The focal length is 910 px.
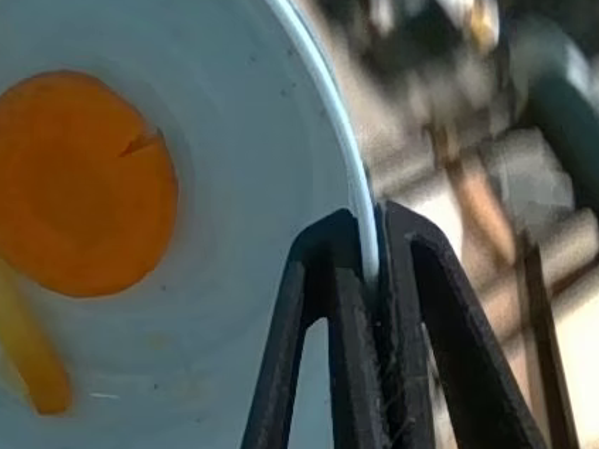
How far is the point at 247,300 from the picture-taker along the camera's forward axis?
0.179m

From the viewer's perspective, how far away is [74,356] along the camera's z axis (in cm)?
19.2

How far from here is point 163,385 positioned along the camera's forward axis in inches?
7.44

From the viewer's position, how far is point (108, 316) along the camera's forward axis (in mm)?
190

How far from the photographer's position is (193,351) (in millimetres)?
187

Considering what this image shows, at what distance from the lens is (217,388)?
0.601 ft

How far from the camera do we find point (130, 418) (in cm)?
18.8
